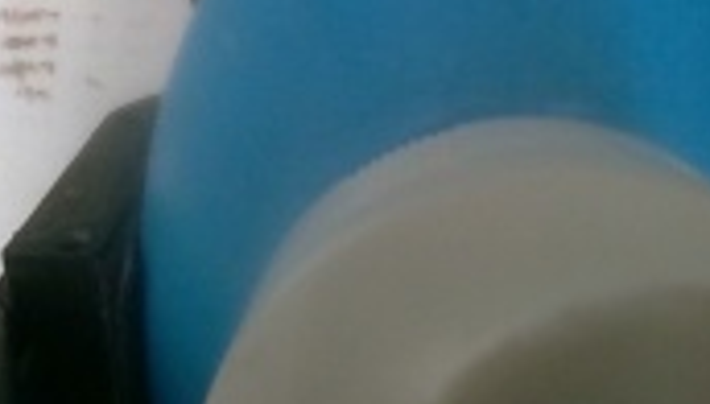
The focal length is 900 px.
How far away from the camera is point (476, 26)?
2.83 inches

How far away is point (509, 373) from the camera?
0.053m

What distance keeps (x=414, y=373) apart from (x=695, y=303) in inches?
0.66

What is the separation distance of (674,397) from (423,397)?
0.015 meters

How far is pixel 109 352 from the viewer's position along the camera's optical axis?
79mm

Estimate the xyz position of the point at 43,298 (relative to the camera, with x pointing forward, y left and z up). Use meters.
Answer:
(0.077, 0.026, -0.008)

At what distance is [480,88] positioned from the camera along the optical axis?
2.76 inches

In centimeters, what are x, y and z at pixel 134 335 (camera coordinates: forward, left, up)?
(8.2, 2.0, -1.2)

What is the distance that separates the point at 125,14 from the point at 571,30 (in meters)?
0.328

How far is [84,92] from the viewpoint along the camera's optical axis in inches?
14.90

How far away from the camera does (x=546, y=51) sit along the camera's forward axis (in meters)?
0.071

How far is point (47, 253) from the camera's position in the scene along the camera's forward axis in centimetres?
7.7

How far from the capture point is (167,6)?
0.372m

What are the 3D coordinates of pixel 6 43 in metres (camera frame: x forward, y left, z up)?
(0.375, 0.148, 0.068)

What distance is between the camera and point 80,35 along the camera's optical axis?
37.4cm
